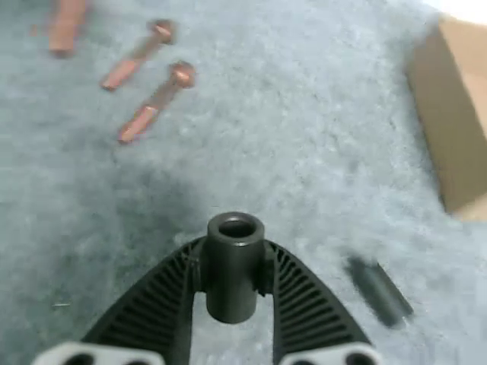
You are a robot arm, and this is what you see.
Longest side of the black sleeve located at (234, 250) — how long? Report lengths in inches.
~1.5 inches
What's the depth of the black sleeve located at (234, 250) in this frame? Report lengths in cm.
~10.6 centimeters
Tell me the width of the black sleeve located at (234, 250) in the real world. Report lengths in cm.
~2.1 centimeters
